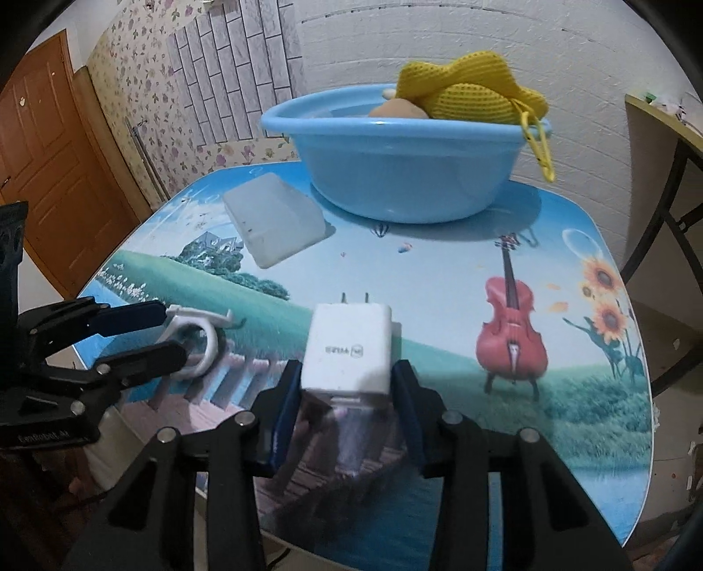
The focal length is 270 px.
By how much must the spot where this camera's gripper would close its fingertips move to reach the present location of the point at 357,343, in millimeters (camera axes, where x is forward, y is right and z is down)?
(-14, 3, -16)

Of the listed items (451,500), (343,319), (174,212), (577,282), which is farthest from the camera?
(174,212)

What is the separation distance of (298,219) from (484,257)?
13.7cm

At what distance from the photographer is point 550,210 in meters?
0.212

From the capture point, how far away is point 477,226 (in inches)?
7.93

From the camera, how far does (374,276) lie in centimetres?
17.7

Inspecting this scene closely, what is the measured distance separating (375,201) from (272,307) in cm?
10.3

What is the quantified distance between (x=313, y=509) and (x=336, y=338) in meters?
0.080

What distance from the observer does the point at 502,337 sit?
13.4cm

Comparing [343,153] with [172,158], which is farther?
[172,158]

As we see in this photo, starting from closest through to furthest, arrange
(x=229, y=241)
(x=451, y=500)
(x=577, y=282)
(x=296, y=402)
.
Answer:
(x=451, y=500), (x=296, y=402), (x=577, y=282), (x=229, y=241)

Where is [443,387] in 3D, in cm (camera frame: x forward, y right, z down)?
(12.1, 4.7, 4.5)

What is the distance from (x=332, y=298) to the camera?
16.8cm

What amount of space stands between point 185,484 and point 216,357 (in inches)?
3.98

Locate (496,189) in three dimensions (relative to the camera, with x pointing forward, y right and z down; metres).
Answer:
(0.175, 0.114, -0.083)

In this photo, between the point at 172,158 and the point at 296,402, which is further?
the point at 172,158

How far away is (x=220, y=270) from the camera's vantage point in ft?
0.662

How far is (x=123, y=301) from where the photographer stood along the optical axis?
0.200 meters

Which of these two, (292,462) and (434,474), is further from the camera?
(292,462)

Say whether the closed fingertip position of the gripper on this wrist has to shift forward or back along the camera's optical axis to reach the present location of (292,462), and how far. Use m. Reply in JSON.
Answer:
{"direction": "back", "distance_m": 0.024}

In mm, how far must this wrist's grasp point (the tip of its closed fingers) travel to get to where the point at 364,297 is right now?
52

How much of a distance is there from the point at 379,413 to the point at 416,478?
0.119 feet

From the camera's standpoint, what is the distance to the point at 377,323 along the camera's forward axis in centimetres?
12.0

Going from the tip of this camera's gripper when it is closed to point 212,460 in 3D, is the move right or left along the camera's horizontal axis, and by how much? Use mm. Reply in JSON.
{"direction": "left", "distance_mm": 38}

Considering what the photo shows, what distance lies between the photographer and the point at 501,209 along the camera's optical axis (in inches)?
8.50

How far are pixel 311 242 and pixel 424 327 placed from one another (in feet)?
0.358

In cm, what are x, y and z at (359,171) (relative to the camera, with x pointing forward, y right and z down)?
(16.2, 0.7, -8.1)
